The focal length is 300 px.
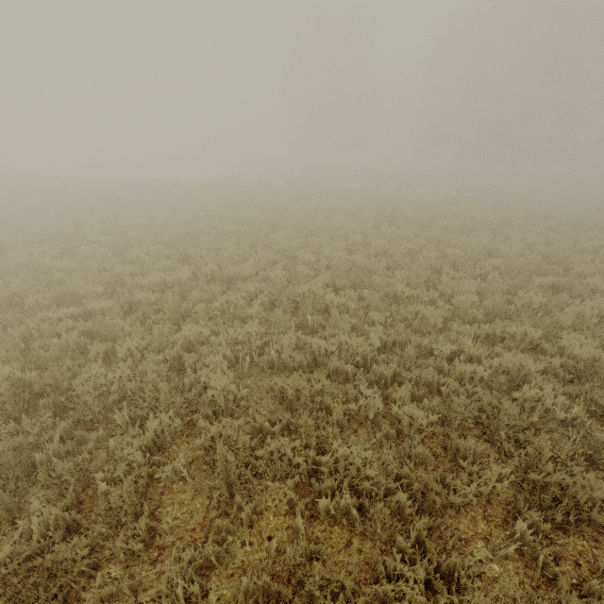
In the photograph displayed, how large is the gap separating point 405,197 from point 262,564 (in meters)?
20.7

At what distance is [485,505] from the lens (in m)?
3.50

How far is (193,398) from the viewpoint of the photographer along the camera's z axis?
4383mm

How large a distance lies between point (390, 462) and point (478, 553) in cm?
113

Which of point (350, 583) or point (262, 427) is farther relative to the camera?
point (262, 427)

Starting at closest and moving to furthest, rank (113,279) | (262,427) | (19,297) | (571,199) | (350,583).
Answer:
(350,583) < (262,427) < (19,297) < (113,279) < (571,199)

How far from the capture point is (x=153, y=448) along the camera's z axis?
153 inches

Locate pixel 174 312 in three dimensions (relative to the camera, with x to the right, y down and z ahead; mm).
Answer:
(-2746, 233, 6484)

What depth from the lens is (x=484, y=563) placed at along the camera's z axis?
3000 millimetres

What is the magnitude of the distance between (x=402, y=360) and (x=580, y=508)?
8.96ft

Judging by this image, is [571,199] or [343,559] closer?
[343,559]

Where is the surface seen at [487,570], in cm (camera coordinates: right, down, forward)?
(182, 264, 297)

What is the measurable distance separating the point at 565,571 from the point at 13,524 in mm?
5678

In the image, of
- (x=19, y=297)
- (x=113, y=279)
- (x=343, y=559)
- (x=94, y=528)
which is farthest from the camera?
(x=113, y=279)

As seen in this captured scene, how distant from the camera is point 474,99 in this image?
33.1 m

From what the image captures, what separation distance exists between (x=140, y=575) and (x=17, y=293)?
707cm

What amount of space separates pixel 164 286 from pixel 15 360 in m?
3.78

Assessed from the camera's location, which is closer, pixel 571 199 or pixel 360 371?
pixel 360 371

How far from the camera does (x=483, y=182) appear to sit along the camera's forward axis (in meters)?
26.2

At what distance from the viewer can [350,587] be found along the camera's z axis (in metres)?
2.59

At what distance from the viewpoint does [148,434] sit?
3.83m
